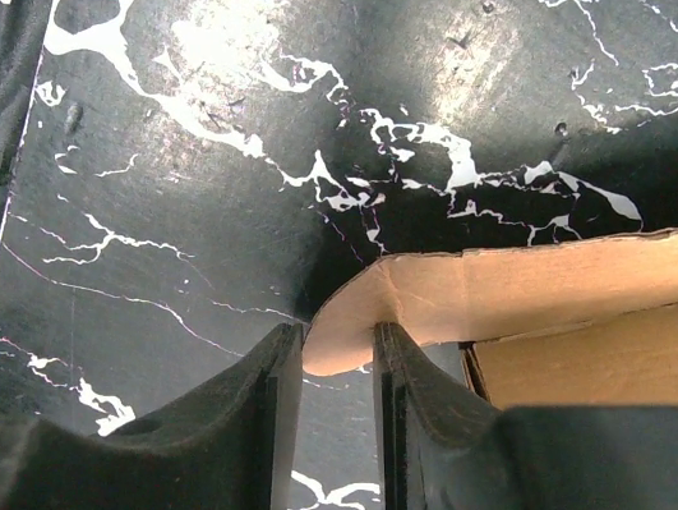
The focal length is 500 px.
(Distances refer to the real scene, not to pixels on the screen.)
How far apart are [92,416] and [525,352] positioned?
15.1 cm

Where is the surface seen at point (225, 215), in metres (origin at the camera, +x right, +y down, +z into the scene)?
(-0.032, -0.011, 0.146)

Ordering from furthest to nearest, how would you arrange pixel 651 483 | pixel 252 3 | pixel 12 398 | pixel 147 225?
1. pixel 12 398
2. pixel 147 225
3. pixel 252 3
4. pixel 651 483

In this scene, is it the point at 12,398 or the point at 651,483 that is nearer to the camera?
the point at 651,483

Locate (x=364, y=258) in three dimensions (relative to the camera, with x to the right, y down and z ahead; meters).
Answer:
(0.008, 0.001, 0.149)

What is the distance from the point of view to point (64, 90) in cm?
13.3

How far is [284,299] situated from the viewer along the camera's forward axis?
15.6 centimetres

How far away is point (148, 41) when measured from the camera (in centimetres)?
12.7

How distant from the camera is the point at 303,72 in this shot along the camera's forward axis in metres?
0.128

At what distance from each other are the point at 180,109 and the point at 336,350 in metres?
0.082

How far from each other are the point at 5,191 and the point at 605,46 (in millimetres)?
165

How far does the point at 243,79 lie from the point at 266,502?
99 mm

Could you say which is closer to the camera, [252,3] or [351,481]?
[252,3]

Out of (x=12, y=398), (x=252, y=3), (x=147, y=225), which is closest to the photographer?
(x=252, y=3)

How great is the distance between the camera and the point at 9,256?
0.155m

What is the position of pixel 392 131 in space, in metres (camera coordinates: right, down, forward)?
(0.014, -0.033, 0.133)

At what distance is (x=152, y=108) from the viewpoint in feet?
0.439

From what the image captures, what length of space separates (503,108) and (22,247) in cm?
14.3

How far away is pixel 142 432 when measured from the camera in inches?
2.81

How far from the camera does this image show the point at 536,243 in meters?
0.144

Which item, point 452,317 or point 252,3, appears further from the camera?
point 452,317

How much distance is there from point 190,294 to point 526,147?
10.7cm

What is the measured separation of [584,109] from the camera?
0.128 m
